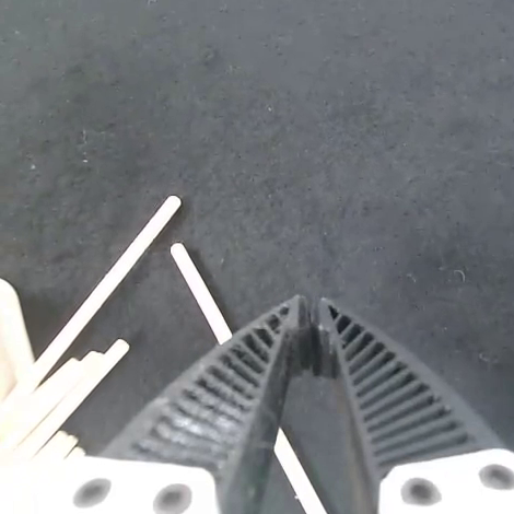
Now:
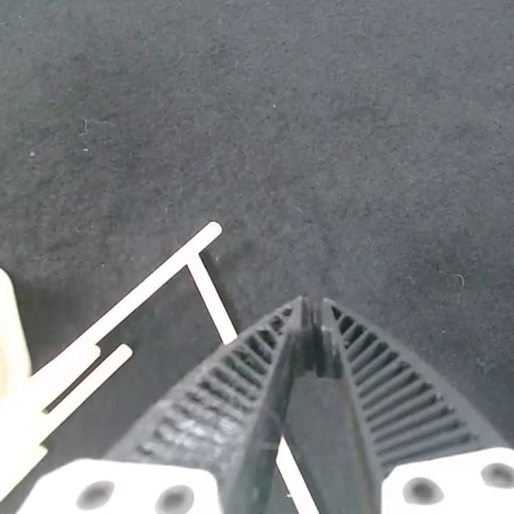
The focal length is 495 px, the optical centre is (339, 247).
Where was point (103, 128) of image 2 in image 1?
[101, 138]
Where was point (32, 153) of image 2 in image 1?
[33, 166]
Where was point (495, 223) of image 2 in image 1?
[494, 217]
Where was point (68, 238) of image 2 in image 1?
[71, 249]
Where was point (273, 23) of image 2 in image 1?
[266, 27]
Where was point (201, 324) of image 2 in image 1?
[204, 329]
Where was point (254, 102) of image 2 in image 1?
[249, 106]
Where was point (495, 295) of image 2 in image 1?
[497, 290]
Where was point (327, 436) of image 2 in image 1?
[332, 437]
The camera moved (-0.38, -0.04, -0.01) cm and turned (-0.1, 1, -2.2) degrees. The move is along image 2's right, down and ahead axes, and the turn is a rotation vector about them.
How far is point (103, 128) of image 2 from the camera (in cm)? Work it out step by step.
In image 1: (101, 138)
Lens distortion: small
Without the rotation = (101, 138) rotated by (0.1, -1, 2.2) degrees = (95, 127)
Parallax in x = 95 − 103 = -8 px, too small to triangulate
Depth ≈ 23.5 cm
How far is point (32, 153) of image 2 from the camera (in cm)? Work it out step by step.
In image 1: (33, 166)
Lens distortion: small
Without the rotation = (33, 166) rotated by (0.1, -1, 2.2) degrees = (24, 152)
Parallax in x = 24 − 32 = -8 px, too small to triangulate
Depth ≈ 23.7 cm
